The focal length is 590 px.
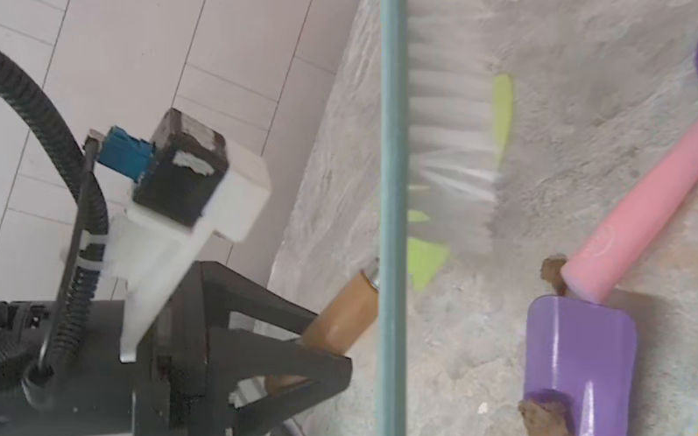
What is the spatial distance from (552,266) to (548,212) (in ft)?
0.118

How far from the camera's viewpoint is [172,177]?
23.8cm

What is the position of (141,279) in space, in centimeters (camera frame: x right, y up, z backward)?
(-8.7, -2.4, -25.4)

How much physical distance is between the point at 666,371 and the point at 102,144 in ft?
0.908

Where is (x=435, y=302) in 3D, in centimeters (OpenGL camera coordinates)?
(6.9, -6.2, -46.0)

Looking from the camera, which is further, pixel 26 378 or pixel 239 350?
pixel 239 350

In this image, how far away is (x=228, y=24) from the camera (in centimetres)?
72.7

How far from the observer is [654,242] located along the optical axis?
30.7cm

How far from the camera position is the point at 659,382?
0.944 feet

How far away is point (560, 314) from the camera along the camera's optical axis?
0.324 m

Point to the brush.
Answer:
(393, 158)

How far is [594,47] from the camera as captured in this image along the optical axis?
1.236 ft

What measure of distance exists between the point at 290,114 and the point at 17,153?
31.2 cm

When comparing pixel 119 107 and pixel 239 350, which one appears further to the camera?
pixel 119 107

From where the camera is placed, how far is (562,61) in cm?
40.0

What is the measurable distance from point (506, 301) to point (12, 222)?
564mm

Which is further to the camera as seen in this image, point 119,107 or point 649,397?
point 119,107

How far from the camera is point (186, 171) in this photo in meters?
0.239
